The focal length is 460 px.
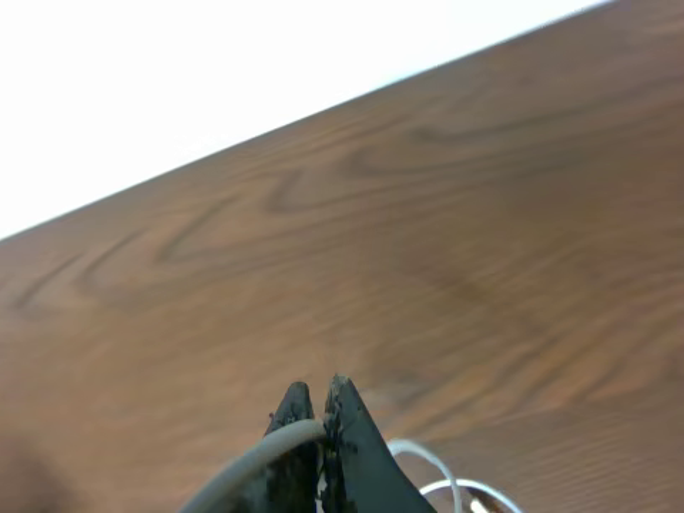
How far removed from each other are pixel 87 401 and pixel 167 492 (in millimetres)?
132

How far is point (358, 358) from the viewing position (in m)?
0.418

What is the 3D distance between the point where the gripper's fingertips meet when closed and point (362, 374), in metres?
0.326

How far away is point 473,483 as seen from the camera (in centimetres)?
36.8

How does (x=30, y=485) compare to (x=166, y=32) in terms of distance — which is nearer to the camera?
(x=166, y=32)

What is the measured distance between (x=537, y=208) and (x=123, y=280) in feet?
1.408

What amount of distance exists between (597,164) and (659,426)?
0.720 feet

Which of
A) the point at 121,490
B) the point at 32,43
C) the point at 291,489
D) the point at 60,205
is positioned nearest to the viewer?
the point at 291,489

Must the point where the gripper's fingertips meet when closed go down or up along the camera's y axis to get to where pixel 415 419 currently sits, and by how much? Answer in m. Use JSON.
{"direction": "down", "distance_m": 0.102}

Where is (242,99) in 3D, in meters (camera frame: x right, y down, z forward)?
(-0.097, -0.153, 0.442)

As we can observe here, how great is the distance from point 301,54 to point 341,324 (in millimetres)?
246

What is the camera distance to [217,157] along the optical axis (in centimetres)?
51.8

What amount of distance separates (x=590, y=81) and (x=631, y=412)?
0.978 ft

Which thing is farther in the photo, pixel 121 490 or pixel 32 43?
pixel 121 490

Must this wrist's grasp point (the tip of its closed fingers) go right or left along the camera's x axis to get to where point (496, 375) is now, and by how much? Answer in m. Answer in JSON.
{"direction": "right", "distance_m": 0.134}

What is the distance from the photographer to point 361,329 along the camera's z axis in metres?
0.425

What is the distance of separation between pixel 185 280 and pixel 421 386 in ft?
0.854

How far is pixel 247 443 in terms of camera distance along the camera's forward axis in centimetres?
41.4

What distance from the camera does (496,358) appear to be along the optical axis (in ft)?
1.293

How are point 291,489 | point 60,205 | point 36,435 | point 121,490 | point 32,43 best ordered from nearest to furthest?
point 291,489
point 32,43
point 121,490
point 36,435
point 60,205

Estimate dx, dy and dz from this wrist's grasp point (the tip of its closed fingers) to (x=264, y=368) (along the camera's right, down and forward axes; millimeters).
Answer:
(-66, 71, 338)

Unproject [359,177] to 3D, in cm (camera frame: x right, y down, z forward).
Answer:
(1.7, -8.1, 47.4)

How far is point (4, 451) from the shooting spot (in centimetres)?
46.4

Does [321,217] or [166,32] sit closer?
[166,32]

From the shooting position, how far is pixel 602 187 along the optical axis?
420mm

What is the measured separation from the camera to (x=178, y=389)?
1.458ft

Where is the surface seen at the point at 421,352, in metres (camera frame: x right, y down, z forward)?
(0.068, 0.083, 0.408)
